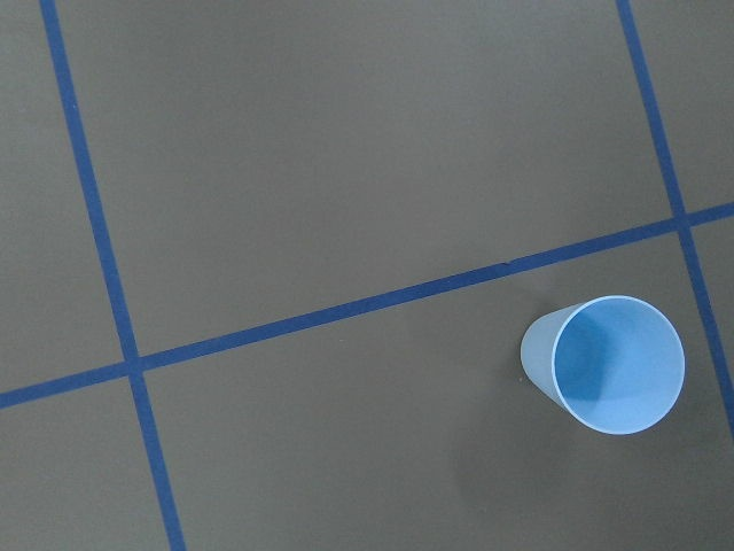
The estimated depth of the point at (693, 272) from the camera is 39 cm.
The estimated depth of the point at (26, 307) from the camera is 36 cm.
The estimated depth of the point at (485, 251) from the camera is 38 cm.
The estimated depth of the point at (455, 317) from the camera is 38 cm.
